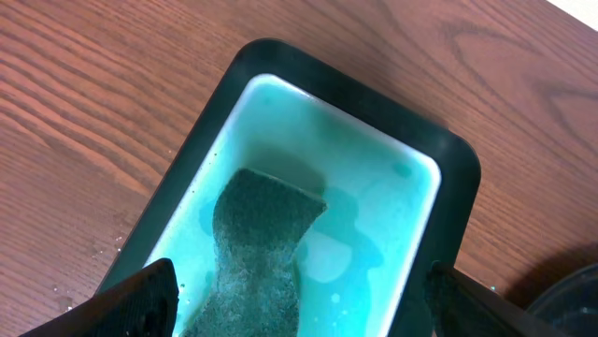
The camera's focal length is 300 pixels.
The z-distance from the camera to the spot at [276, 262] is 18.5 cm.
The scene depth at the spot at [18, 78] is 20.5 cm.
The spot at [263, 245] is at a depth of 18.3 cm.
The distance from the camera to the spot at [78, 200] is 19.9 cm.
The scene depth at the spot at [296, 55] is 20.3 cm.
The estimated depth of the spot at [137, 225] from the camera is 19.7 cm.
The spot at [338, 315] appears at a camera distance of 21.2 cm.
